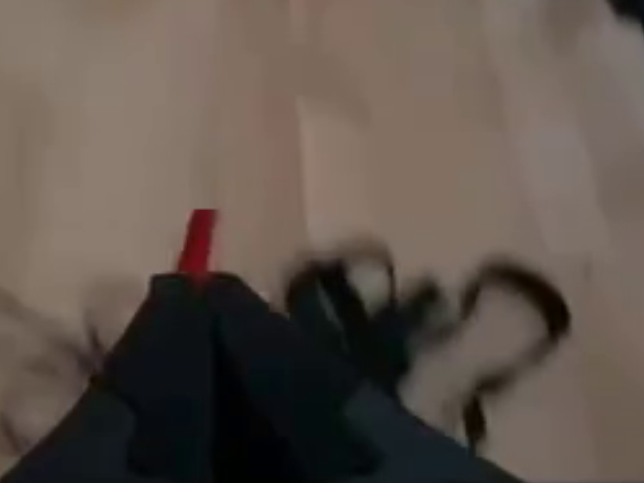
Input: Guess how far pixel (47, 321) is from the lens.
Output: Approximately 33.6 centimetres.
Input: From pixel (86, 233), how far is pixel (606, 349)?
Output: Estimated: 25.4 centimetres.
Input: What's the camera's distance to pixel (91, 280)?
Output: Its depth is about 35.3 centimetres.
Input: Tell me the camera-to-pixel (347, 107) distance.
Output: 46.2 centimetres or so.
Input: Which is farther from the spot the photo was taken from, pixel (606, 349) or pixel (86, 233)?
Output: Pixel (606, 349) is further.
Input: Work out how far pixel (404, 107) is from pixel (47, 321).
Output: About 23.8 centimetres apart.
